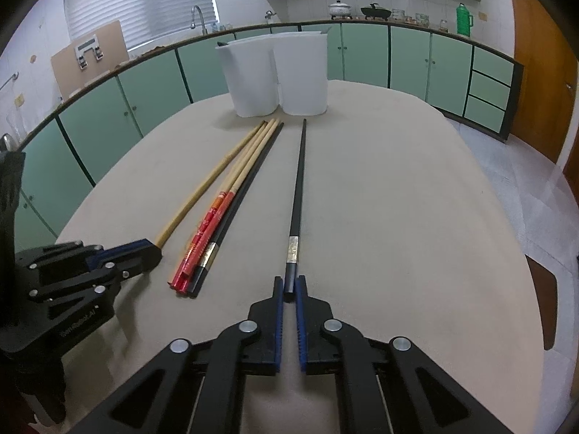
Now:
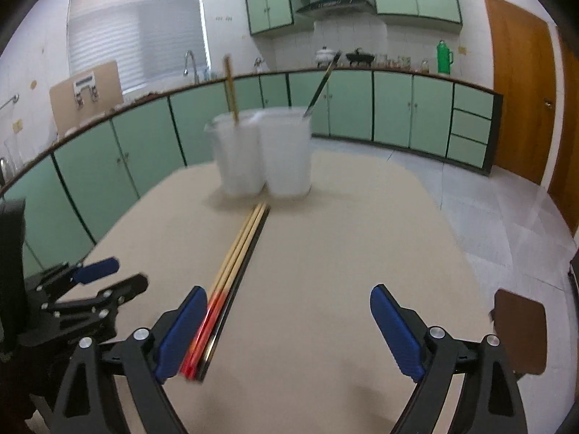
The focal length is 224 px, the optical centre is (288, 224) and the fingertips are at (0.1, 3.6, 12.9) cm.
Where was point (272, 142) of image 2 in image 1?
[287, 57]
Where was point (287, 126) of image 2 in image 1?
[305, 41]
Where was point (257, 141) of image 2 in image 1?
[271, 58]
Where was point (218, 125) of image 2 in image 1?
[230, 43]
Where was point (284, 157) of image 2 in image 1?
[300, 73]
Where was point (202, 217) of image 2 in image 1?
[209, 136]
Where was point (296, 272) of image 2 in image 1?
[313, 175]
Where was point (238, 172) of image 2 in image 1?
[250, 92]
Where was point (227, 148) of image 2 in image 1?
[238, 66]
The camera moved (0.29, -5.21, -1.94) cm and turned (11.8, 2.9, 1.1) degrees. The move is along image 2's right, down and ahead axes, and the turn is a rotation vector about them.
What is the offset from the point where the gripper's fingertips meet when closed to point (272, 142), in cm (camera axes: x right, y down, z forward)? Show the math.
Match in image 1: (287, 57)
Lens distortion: too large to triangulate
Estimated depth: about 28.3 cm
Right of the camera: about -2.2 cm
Down from the camera: about -11.0 cm
From the fingertips = (right, down, depth) - fingertips = (-2.2, -11.0, 28.3) - (0.1, 3.6, 12.9) = (-2.3, -14.6, 15.4) cm
Would closing now pinch that exact spot? no
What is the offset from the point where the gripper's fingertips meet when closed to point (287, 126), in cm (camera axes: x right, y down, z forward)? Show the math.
Match in image 1: (305, 41)
Lens distortion: too large to triangulate
Estimated depth: about 26.2 cm
Right of the camera: about -0.1 cm
Down from the camera: about -12.4 cm
From the fingertips = (right, down, depth) - fingertips = (-0.1, -12.4, 26.2) - (0.1, 3.6, 12.9) = (-0.2, -16.0, 13.3) cm
Would closing now pinch that exact spot? no
